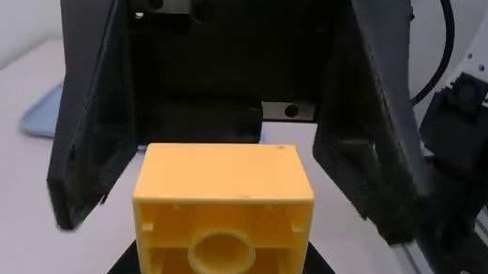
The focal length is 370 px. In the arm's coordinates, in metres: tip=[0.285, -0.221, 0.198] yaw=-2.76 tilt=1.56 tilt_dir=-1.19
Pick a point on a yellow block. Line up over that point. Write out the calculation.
Yellow block: pixel (222, 176)
Going straight down, the gripper lands at: (213, 254)
Error right in the image ~ -0.001 m
Error up in the image ~ -0.013 m (measured in the arm's xy plane; from this camera angle, the point appears above the landing spot)
Image right, in the arm's axes = (cos(yaw), sin(yaw)) = (cos(-2.76), sin(-2.76)) = (-0.928, -0.372)
Image up, in the arm's axes = (-sin(yaw), cos(yaw)) = (0.372, -0.928)
Move = error right * image right + error up * image up = -0.001 * (-0.928, -0.372) + (-0.013) * (0.372, -0.928) = (-0.004, 0.012) m
New position = tip + move = (0.285, -0.221) + (-0.004, 0.012) = (0.281, -0.209) m
Distance to move = sqrt((-0.004)**2 + 0.012**2) = 0.013 m
Lined up before moving (within 0.02 m)? 0.013 < 0.02, so yes
